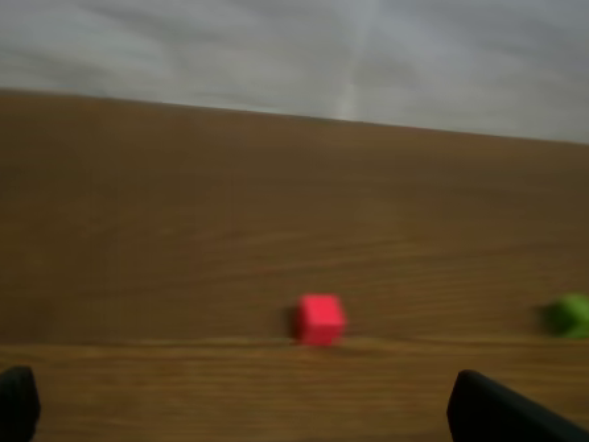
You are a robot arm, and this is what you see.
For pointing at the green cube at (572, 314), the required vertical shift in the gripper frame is down.
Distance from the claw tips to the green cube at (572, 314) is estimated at 0.38m.
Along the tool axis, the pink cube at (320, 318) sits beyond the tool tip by 0.18m.
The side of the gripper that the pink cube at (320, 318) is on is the right.
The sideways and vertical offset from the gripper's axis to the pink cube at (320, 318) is 0.05m to the right and 0.11m down.
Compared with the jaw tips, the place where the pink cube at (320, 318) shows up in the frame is higher.
